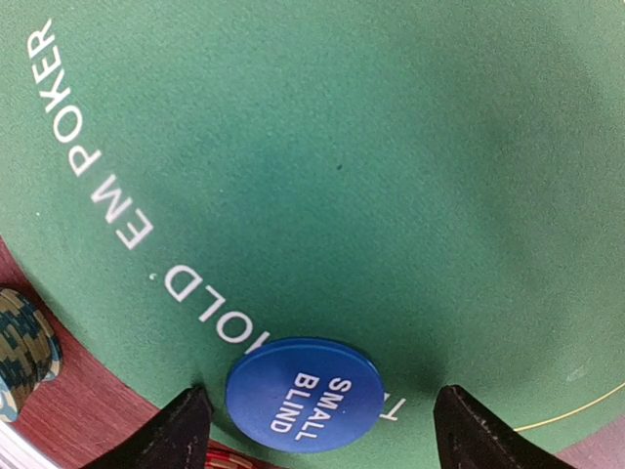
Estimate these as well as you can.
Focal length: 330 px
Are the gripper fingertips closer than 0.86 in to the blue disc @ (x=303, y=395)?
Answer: yes
